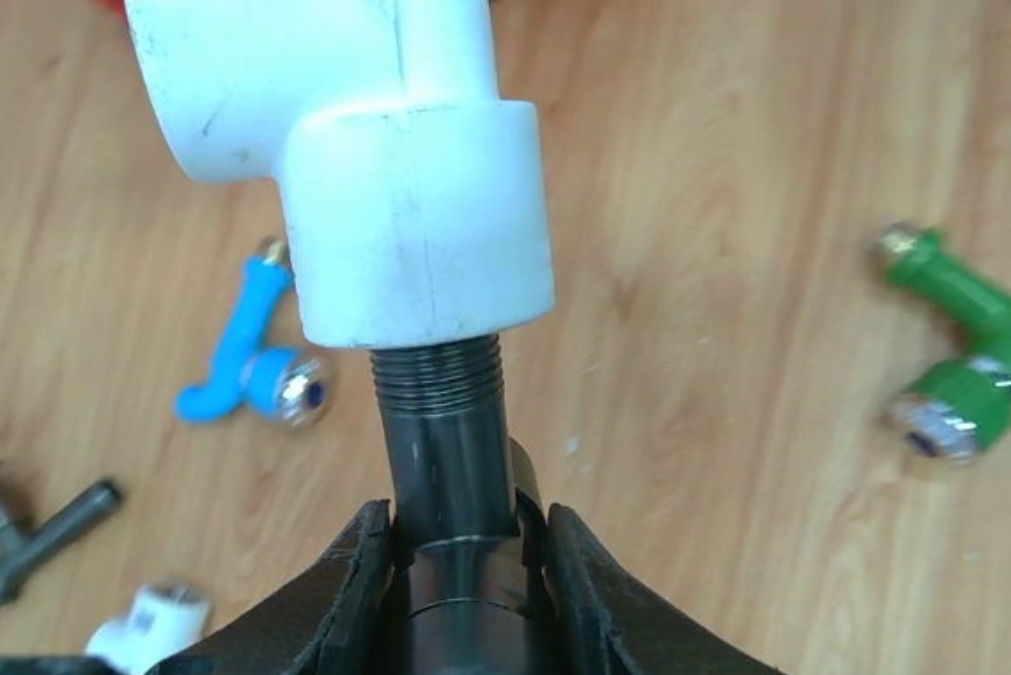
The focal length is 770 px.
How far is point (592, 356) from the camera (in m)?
0.37
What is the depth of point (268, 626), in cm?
8.3
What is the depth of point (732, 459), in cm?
34.5
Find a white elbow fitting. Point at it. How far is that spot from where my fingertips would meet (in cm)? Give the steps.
Where the fingertips would meet: pixel (470, 522), depth ≈ 14.9 cm
White elbow fitting: pixel (330, 96), depth ≈ 9.1 cm
Forward = object depth - fingertip depth = 9.1 - 14.9 = -5.8 cm
Right of the fingertips ≈ -1.6 cm
Down from the fingertips ≈ -5.7 cm
Distance = √(forward² + right² + down²) = √((-5.8)² + (-1.6)² + (-5.7)²) = 8.3 cm
